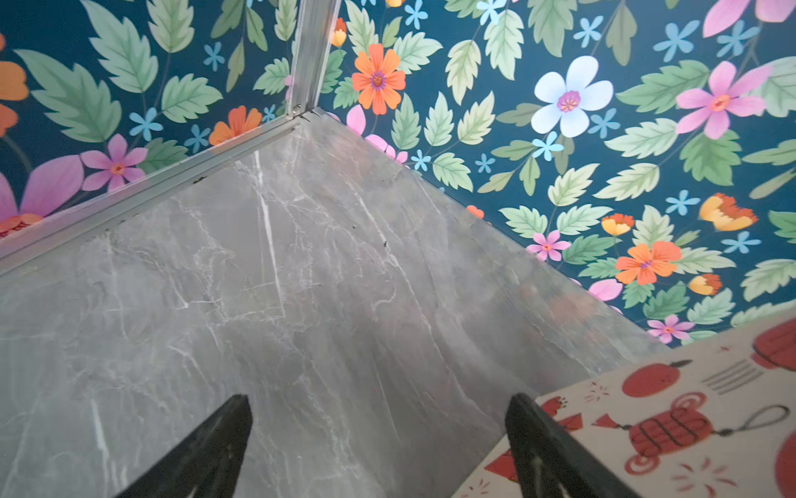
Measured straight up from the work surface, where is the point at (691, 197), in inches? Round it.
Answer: 6 inches
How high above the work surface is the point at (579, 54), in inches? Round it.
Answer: 8 inches
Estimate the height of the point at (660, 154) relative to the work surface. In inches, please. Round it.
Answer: 7 inches
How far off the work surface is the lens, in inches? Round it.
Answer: 9 inches
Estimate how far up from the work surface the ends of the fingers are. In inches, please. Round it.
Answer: 5 inches
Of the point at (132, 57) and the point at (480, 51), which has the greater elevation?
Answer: the point at (480, 51)
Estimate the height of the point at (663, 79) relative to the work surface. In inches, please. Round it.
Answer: 9 inches
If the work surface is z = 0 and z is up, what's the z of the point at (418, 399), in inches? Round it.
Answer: 0 inches
